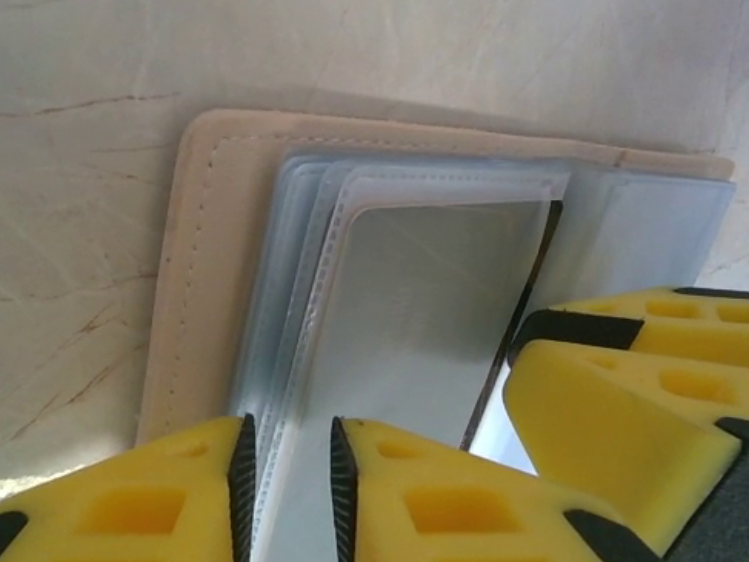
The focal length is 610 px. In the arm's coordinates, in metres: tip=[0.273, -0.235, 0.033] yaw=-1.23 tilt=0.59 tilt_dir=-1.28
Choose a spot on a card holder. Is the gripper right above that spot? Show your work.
Card holder: pixel (188, 279)
Where the gripper would land: (251, 399)
Gap right in the picture ≈ -0.008 m
Gap up in the picture ≈ 0.026 m
Picture right, in the arm's axes = (cos(yaw), sin(yaw)) = (cos(-1.23), sin(-1.23)) = (0.334, -0.942)
Picture up, in the arm's axes = (-sin(yaw), cos(yaw)) = (0.942, 0.334)
Move = gap right × picture right + gap up × picture up = -0.008 × (0.334, -0.942) + 0.026 × (0.942, 0.334) = (0.022, 0.016) m
Target = tip + move = (0.273, -0.235) + (0.022, 0.016) = (0.295, -0.219) m
Length of the move = √(0.022² + 0.016²) = 0.027 m
Lined up (within 0.02 m)? 0.027 ≥ 0.02, so no
